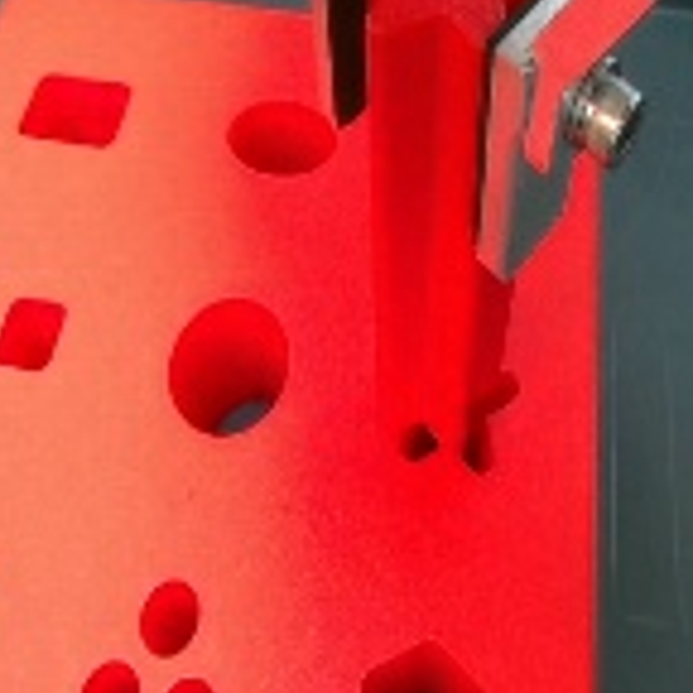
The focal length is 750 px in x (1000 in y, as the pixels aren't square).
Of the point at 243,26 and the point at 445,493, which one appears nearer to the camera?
the point at 445,493

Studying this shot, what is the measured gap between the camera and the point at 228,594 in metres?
0.197

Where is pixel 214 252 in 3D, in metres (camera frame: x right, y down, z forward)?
(-0.041, -0.022, 0.240)

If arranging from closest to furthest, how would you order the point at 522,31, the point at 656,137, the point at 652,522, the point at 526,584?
1. the point at 522,31
2. the point at 526,584
3. the point at 652,522
4. the point at 656,137

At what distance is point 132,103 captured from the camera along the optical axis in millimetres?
267

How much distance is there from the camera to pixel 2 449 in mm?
217

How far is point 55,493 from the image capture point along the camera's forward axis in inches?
8.30

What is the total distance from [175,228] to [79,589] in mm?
89

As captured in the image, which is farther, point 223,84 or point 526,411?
point 223,84

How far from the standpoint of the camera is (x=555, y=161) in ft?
0.373

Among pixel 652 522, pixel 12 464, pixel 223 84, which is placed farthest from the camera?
pixel 223 84

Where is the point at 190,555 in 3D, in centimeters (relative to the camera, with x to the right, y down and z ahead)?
(-4.1, 4.1, 20.2)

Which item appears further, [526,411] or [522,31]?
[526,411]

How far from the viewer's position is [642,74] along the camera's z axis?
1.088ft

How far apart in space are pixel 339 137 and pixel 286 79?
2.9 centimetres

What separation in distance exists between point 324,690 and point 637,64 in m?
0.259

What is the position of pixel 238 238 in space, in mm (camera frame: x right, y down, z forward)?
(-34, -26, 242)

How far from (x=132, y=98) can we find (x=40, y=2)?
57 mm

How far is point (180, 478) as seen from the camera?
211mm

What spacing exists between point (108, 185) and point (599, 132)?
18.9 cm

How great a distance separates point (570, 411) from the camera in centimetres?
21.3

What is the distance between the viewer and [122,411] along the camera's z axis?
220mm

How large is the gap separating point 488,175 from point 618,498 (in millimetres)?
160
